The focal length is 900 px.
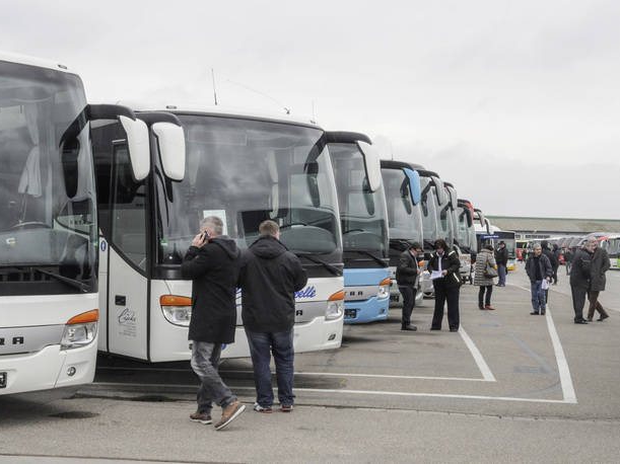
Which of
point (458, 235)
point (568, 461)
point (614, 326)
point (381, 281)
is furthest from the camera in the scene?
point (458, 235)

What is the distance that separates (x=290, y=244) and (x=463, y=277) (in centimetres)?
2535

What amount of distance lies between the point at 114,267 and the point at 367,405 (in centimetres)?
298

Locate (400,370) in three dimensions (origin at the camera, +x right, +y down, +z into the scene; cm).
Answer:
(114, 175, 1134)

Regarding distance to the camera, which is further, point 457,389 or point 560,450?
point 457,389

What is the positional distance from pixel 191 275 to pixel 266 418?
1.51 metres

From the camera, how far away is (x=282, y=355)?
8.29 meters

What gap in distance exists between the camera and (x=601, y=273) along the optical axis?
19.0 meters

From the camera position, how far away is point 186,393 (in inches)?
373

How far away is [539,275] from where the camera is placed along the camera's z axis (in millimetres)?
21200

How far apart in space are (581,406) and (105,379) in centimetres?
529

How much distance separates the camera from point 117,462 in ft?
20.4

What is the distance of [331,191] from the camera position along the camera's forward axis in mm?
10302

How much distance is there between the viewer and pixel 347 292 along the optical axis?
14074mm

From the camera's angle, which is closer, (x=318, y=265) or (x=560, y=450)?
(x=560, y=450)

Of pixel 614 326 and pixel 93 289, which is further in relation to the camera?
pixel 614 326

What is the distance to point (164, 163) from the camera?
314 inches

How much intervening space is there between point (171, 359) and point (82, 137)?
2.35 m

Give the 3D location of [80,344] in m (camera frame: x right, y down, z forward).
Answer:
(-1.96, 0.96, 7.63)

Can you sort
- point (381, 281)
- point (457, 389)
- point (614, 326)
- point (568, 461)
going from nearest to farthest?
point (568, 461), point (457, 389), point (381, 281), point (614, 326)

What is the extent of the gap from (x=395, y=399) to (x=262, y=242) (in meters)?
2.26

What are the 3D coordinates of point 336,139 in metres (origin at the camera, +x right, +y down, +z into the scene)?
(0.32, -1.12, 10.85)

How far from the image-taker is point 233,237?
914cm
